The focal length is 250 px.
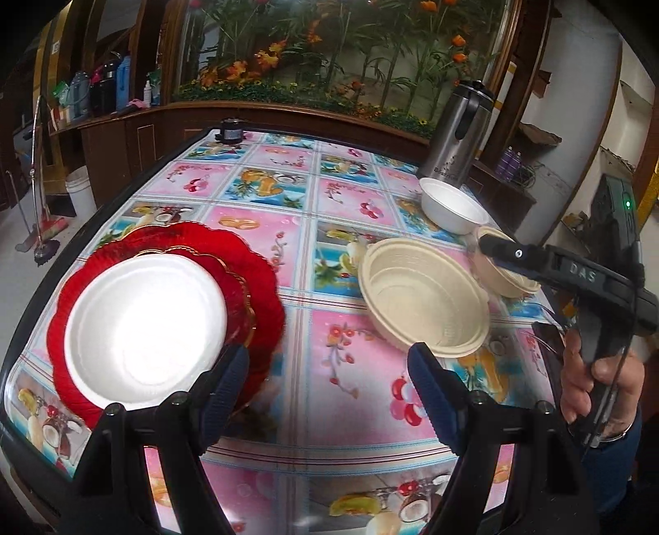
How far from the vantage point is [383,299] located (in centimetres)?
25.8

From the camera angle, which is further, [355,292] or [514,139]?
[514,139]

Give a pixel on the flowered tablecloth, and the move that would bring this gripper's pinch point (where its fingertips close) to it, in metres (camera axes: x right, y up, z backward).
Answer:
(342,362), offset (0.012, -0.038, -0.076)

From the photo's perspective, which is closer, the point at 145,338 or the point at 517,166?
the point at 145,338

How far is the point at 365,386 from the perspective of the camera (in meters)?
0.195

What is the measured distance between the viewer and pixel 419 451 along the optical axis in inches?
6.18

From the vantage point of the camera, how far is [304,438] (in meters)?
0.154

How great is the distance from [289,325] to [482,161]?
5.817 feet

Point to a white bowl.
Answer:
(453, 206)

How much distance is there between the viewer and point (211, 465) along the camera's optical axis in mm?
121

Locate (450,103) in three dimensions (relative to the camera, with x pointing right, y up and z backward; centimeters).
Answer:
(28.9, 41.4, -44.5)

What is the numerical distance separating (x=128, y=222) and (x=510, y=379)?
529 mm

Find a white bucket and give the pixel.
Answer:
[80,194]

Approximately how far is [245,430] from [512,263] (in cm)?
22.4

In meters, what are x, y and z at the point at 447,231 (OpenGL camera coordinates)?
(0.219, 0.084, -0.426)

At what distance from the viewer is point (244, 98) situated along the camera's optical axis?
1.023 meters

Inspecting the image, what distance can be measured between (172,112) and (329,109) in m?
0.871

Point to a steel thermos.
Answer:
(457, 136)

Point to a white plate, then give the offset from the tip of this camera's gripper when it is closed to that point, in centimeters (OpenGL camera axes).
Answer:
(144, 325), offset (-14.8, -0.4, -3.2)

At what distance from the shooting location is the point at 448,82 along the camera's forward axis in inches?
39.78

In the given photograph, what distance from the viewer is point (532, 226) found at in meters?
1.307
